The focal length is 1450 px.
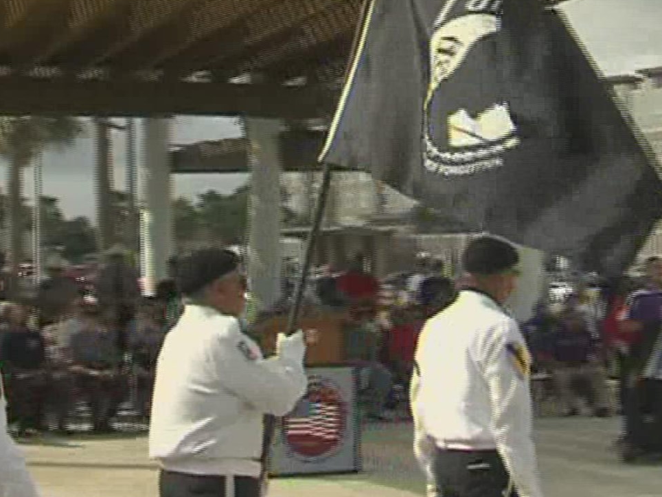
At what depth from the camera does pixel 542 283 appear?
1951 centimetres

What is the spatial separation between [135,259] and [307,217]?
3.80m

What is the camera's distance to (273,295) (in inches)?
885

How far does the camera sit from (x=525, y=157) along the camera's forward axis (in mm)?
5019

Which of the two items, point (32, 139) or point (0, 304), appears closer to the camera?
point (0, 304)

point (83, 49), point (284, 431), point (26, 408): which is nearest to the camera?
point (284, 431)

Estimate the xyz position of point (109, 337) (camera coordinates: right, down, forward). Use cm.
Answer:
(-218, 88, 1418)

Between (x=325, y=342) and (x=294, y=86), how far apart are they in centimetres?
832

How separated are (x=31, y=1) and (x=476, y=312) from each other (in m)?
11.4

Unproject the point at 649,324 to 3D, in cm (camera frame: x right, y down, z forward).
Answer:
(271, 64, 1260)

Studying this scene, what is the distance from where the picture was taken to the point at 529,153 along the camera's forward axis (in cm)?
502

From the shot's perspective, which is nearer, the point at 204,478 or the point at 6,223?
the point at 204,478

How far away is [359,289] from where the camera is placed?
17062 millimetres

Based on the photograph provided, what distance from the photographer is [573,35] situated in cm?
518

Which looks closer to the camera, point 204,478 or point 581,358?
point 204,478

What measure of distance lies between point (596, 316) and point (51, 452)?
8.67m

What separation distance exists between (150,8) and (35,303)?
3.67 metres

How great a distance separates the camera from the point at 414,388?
5584 mm

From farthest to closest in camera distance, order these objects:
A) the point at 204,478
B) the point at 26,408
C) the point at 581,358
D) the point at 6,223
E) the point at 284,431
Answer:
the point at 6,223
the point at 581,358
the point at 26,408
the point at 284,431
the point at 204,478

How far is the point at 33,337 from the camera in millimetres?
13475

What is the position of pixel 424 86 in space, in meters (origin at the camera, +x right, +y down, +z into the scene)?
(0.34, -0.60, 5.38)

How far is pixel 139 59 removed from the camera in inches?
783

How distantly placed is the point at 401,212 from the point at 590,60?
20.5m
